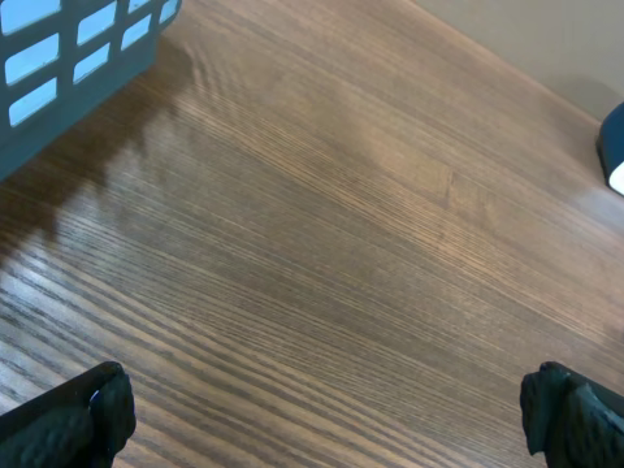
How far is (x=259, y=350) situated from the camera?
0.209m

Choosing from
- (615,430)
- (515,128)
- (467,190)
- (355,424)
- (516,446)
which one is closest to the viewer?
(615,430)

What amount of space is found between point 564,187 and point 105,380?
1.486 ft

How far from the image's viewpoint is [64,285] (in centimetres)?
19.3

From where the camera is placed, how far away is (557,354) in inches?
11.21

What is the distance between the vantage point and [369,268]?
26.4 cm

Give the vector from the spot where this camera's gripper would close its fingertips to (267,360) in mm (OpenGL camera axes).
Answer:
(-26, -28, -113)

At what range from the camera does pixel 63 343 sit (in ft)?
0.592

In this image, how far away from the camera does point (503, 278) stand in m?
0.306

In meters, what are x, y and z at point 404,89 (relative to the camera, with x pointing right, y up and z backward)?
(0.089, 0.139, -0.399)

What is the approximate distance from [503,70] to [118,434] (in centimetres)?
57.0

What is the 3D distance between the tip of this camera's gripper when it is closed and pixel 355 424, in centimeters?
12.8

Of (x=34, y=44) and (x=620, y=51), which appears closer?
(x=34, y=44)

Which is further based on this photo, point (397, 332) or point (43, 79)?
point (397, 332)

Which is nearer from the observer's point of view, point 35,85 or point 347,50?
point 35,85

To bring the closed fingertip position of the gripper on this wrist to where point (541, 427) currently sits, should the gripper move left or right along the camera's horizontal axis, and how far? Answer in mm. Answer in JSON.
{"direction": "right", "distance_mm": 47}

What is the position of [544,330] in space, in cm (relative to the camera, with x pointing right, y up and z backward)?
(16.7, -7.0, -29.3)

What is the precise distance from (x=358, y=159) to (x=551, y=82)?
0.396 meters

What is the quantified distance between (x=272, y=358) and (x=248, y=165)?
4.86 inches

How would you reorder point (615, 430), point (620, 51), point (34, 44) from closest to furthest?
point (615, 430), point (34, 44), point (620, 51)

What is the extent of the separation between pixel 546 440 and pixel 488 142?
36.6 centimetres

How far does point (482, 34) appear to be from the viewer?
1.739 feet

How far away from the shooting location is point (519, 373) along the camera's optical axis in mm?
263

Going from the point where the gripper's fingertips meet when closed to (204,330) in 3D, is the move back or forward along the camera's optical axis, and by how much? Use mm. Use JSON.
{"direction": "forward", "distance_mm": 110}

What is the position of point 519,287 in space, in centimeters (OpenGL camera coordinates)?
(15.6, -4.0, -30.8)

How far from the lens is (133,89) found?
270mm

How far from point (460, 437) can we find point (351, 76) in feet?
0.973
